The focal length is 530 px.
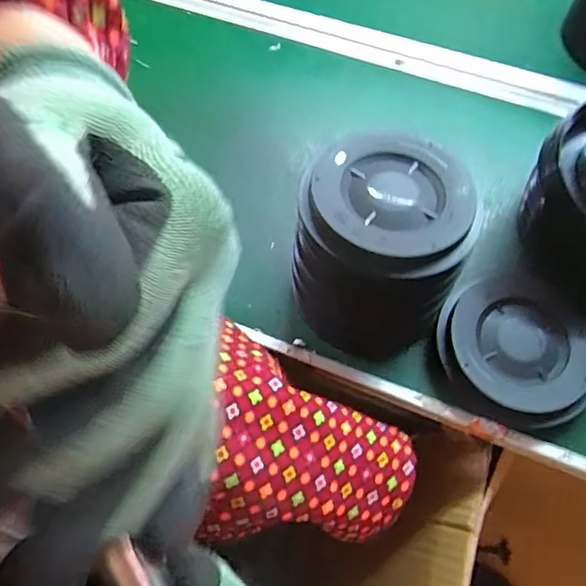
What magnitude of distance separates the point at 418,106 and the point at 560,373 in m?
0.299

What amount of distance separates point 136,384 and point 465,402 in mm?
325

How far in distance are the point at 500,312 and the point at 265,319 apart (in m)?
0.190

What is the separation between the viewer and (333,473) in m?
0.318

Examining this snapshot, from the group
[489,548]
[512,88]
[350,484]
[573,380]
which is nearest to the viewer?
[350,484]

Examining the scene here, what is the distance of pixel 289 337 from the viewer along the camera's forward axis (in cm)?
43.2

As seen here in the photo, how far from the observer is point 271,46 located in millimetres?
564

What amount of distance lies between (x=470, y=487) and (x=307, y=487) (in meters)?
0.187

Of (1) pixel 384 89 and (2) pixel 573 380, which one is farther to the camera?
(1) pixel 384 89

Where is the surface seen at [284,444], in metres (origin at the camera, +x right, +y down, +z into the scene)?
(-0.004, 0.086, 0.305)

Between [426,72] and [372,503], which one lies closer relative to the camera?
[372,503]

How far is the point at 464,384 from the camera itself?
1.327ft

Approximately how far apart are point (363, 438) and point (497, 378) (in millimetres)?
124

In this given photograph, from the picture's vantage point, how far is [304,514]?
308 mm

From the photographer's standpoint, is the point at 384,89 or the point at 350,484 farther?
the point at 384,89

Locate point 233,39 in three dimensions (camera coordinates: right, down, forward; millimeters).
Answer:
(-66, -284, 576)

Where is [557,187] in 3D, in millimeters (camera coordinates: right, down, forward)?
(217, -87, 422)

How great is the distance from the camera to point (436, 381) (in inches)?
16.15

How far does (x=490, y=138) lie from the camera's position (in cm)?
51.5

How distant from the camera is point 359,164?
35.9 centimetres

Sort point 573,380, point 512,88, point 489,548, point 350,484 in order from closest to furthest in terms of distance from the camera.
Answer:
point 350,484, point 573,380, point 512,88, point 489,548

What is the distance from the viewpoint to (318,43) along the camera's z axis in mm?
572

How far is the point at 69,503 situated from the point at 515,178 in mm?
481
